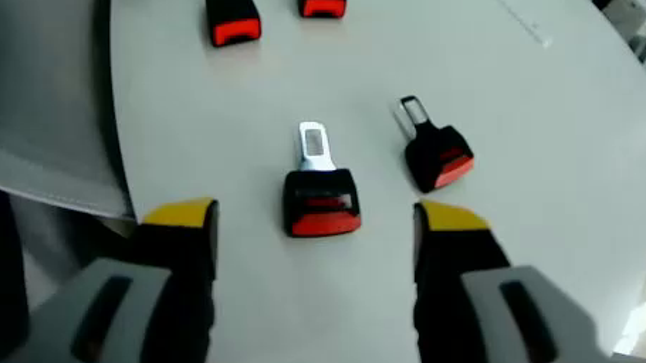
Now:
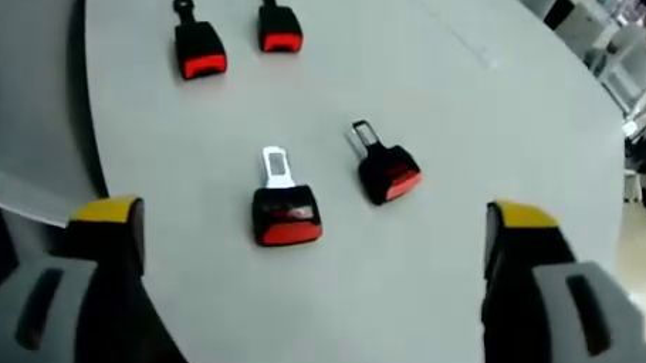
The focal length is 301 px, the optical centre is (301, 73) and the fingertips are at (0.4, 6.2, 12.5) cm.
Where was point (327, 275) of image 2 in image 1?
[365, 269]
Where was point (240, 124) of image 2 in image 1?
[275, 95]
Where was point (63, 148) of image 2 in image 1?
[79, 122]
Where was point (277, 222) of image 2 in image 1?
[311, 211]
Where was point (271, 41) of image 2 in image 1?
[312, 7]
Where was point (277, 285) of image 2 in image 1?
[308, 279]
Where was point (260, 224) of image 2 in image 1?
[291, 212]
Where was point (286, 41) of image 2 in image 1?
[328, 7]
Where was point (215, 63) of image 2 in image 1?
[248, 29]
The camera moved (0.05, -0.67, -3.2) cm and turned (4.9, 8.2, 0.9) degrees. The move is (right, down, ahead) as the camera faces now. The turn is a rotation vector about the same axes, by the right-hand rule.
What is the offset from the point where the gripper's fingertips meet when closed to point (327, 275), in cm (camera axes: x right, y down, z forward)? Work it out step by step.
Match in image 1: (365, 269)
Lens distortion: too large to triangulate
Estimated depth ~ 20.4 cm
Right of the camera ~ 2.1 cm
Down from the camera ~ 16.5 cm
Offset = (right, down, depth) - fingertips = (2.1, 16.5, 20.4) - (0.4, 6.2, 12.5) = (1.7, 10.3, 7.9) cm
Between the fingers? no
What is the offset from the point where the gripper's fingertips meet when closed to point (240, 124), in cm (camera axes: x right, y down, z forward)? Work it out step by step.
Match in image 1: (275, 95)
Lens distortion: small
With the camera's turn undone = (275, 95) rotated by (-4.9, -8.2, -0.9) degrees = (231, 123)
Shift in x = 231 - 240 = -9 px, too small to triangulate
Estimated depth ~ 28.8 cm
Right of the camera ~ -6.0 cm
Down from the camera ~ 5.0 cm
Offset = (right, down, depth) - fingertips = (-6.0, 5.0, 28.8) - (0.4, 6.2, 12.5) = (-6.4, -1.2, 16.3) cm
Between the fingers? no
